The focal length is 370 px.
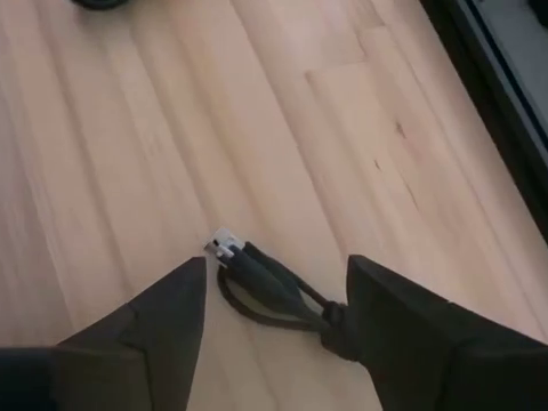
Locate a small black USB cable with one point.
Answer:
(271, 290)

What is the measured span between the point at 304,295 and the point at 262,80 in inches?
4.24

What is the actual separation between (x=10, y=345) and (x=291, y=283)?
4.14 inches

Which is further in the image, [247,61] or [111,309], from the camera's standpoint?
[247,61]

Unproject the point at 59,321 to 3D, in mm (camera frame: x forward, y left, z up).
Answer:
(127, 77, -42)

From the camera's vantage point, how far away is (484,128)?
0.243m

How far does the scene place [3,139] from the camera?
136 mm

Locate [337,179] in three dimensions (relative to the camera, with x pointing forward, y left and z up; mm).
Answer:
(189, -31, 13)

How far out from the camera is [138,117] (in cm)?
15.9

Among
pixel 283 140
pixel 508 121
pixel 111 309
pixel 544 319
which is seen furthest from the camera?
pixel 508 121

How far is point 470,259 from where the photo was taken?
0.208 meters

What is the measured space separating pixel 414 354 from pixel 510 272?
17.7 centimetres

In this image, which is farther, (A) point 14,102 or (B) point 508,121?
(B) point 508,121

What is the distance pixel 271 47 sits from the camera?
0.197m

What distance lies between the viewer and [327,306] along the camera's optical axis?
0.160m

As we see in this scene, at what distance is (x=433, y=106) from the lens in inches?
9.09

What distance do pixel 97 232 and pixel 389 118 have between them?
0.541 feet

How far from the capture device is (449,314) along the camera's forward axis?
0.240 feet
